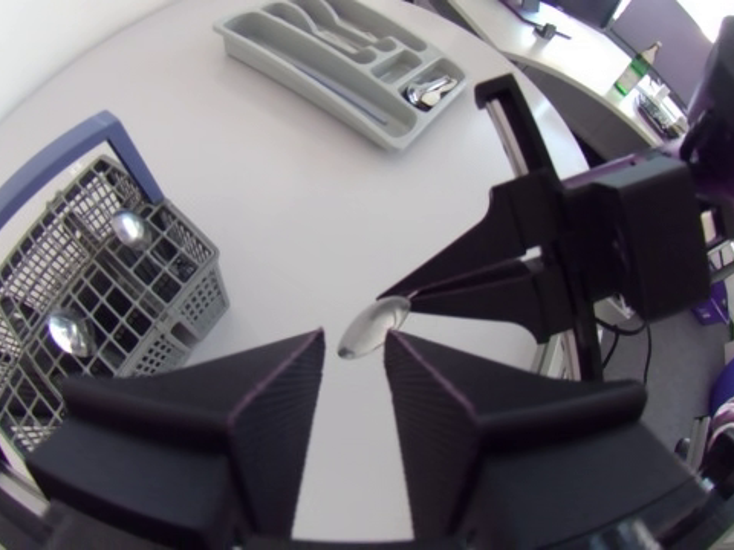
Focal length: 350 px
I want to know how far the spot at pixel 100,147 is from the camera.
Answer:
about 32.9 centimetres
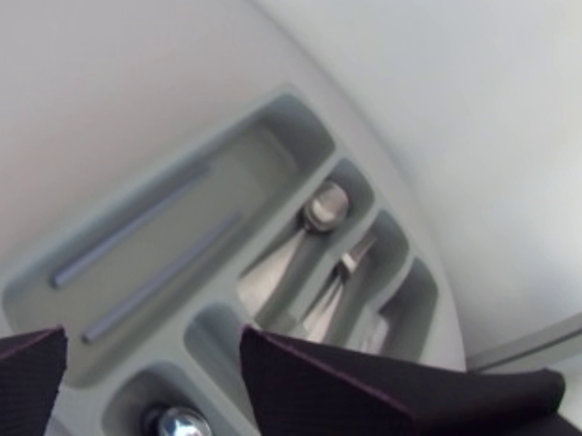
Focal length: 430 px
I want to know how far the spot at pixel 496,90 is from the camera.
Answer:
about 58.8 centimetres
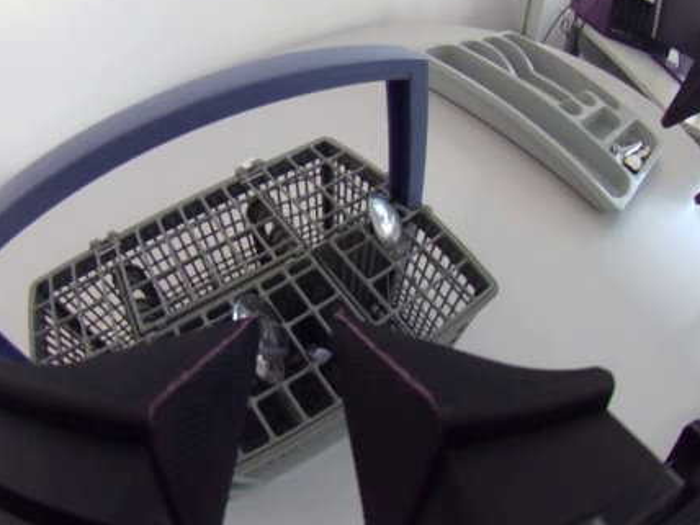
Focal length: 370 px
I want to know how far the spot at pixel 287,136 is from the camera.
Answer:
about 42.8 centimetres
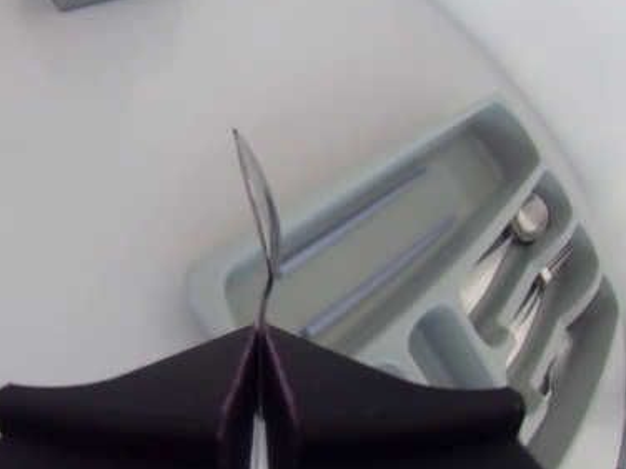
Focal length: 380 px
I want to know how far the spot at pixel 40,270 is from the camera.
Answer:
about 16.4 centimetres
